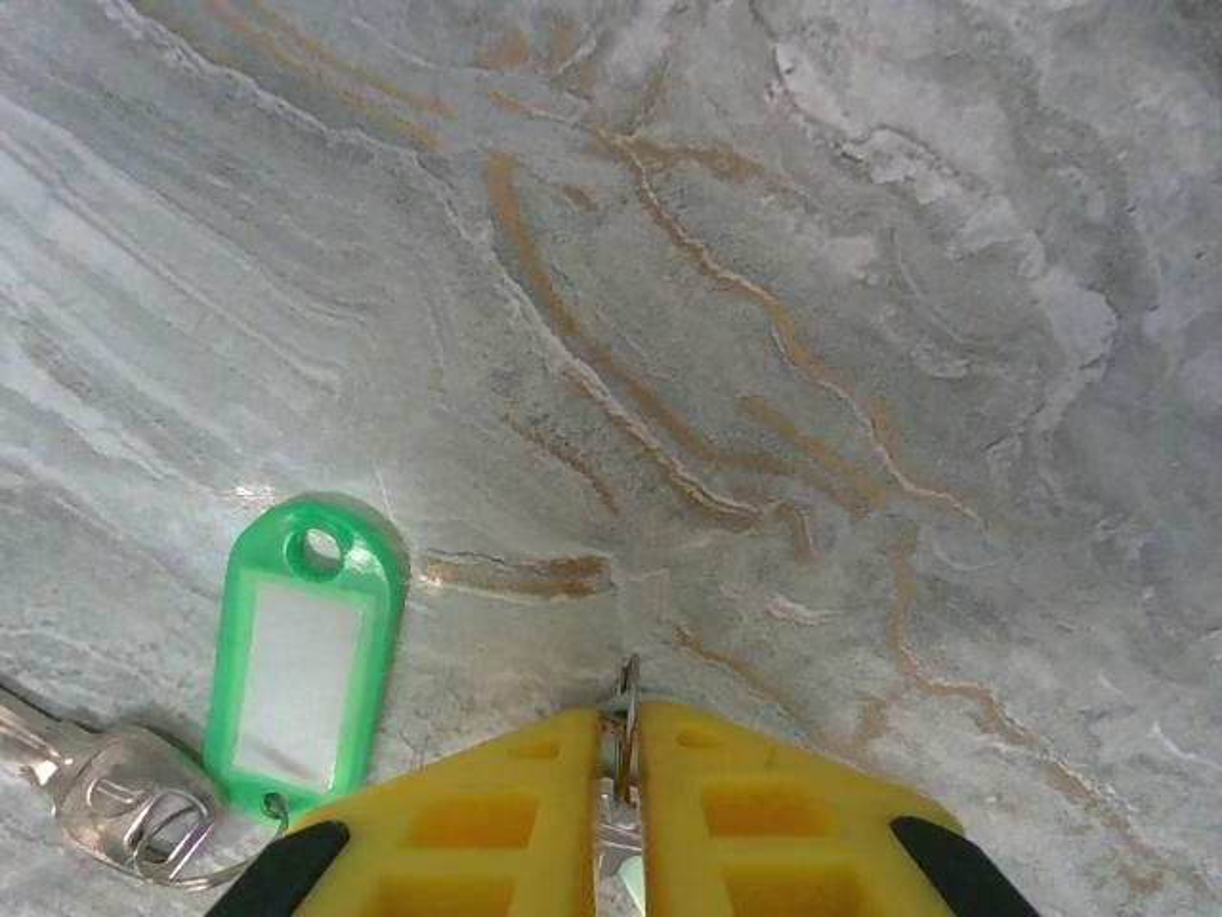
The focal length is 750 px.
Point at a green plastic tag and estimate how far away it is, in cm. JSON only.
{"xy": [312, 610], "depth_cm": 9.5}
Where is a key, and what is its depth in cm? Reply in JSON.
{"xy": [134, 801], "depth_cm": 10.3}
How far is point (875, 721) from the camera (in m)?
0.10
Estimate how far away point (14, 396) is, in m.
0.09
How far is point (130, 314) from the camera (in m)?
0.09
